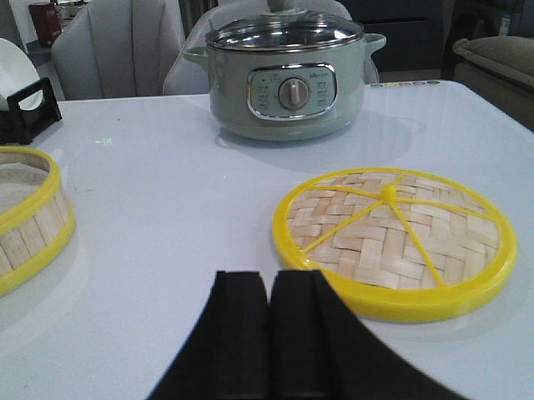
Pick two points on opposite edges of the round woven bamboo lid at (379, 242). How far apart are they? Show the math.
Real size: about 20.5 cm
Edges: (274, 230), (515, 258)
Size in the image = sqrt((515 - 274)^2 + (258 - 230)^2) = 243 px
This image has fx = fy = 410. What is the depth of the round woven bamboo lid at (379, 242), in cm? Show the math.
Depth = focal length * real size / size in the image = 410 * 20.5 / 243 = 34.6 cm
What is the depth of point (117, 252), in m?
0.411
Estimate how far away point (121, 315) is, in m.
0.338
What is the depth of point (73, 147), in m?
0.659
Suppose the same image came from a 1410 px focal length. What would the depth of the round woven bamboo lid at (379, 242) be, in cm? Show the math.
Depth = focal length * real size / size in the image = 1410 * 20.5 / 243 = 119.0 cm
